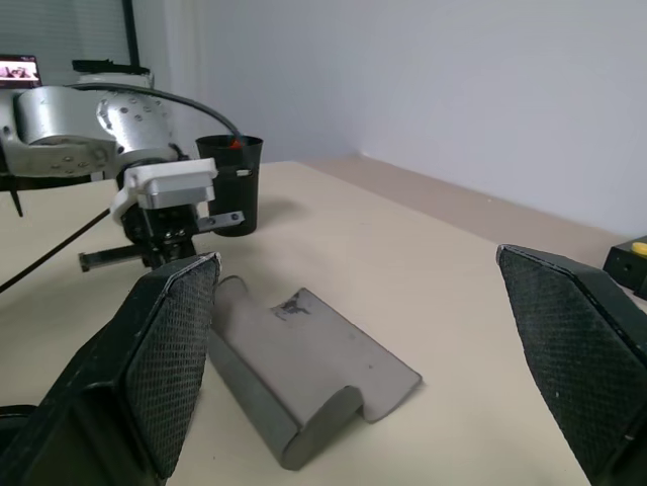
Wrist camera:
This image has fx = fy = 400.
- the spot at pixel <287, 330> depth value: 30.9 centimeters.
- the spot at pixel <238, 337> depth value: 28.8 centimeters.
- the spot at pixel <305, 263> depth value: 44.8 centimeters.
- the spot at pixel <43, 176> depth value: 30.7 centimeters.
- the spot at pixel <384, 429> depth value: 24.5 centimeters.
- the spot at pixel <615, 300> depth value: 6.6 centimeters.
